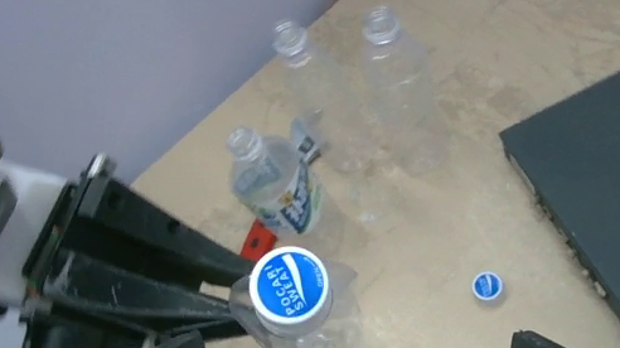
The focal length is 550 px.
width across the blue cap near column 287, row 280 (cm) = 3
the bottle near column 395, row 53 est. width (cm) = 6
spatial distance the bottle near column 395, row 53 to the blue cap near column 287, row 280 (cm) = 35
